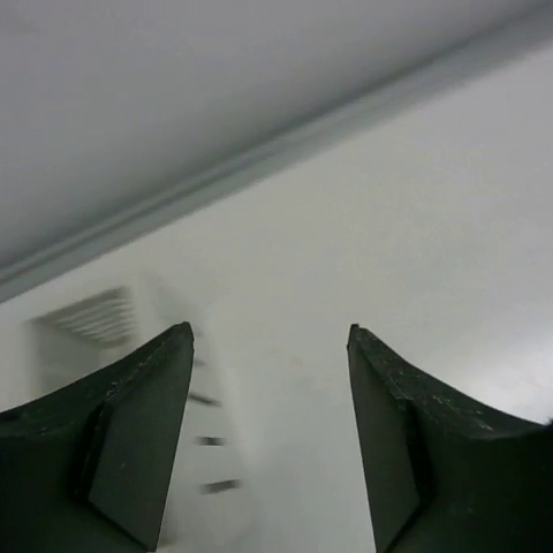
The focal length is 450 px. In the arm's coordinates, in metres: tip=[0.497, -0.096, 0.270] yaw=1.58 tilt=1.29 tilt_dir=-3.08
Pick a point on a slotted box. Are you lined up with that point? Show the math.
Slotted box: at (187, 464)
Spot straight below the gripper: (339, 418)
Gap right in the image: about -0.081 m
Gap up in the image: about -0.037 m
Image right, in the arm's axes = (cos(yaw), sin(yaw)) = (cos(1.58), sin(1.58)) = (-0.009, 1.000)
Image up, in the arm's axes = (-sin(yaw), cos(yaw)) = (-1.000, -0.009)
Move = gap right * image right + gap up * image up = -0.081 * (-0.009, 1.000) + (-0.037) * (-1.000, -0.009) = (0.038, -0.081) m
Target = tip + move = (0.497, -0.096) + (0.038, -0.081) = (0.535, -0.177) m
Length of the move = sqrt(0.038^2 + (-0.081)^2) = 0.089 m
Lined up (within 0.02 m)? 0.089 >= 0.02, so no
